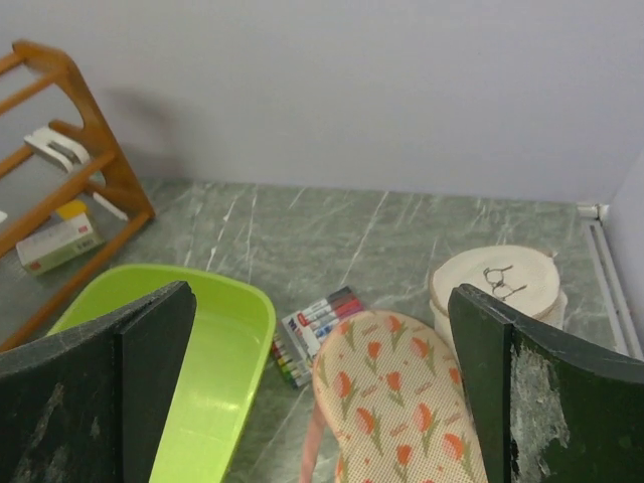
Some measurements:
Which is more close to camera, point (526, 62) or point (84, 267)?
Of point (526, 62) and point (84, 267), nearest the camera position is point (526, 62).
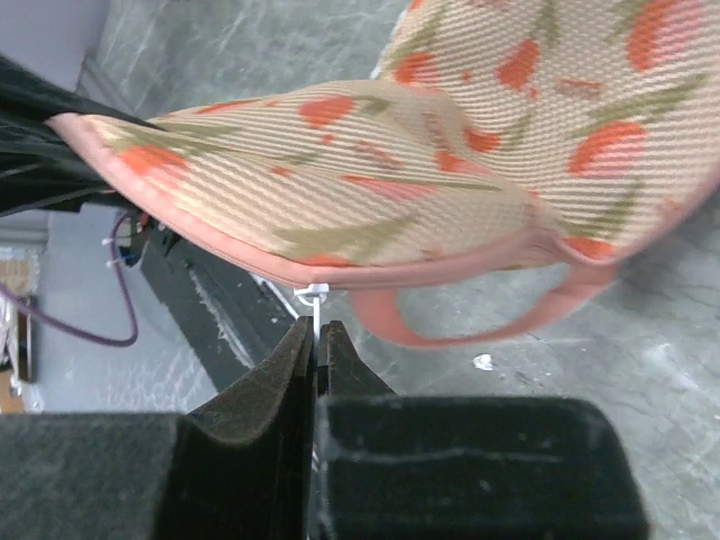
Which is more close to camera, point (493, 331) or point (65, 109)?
Of point (493, 331) and point (65, 109), nearest the camera position is point (65, 109).
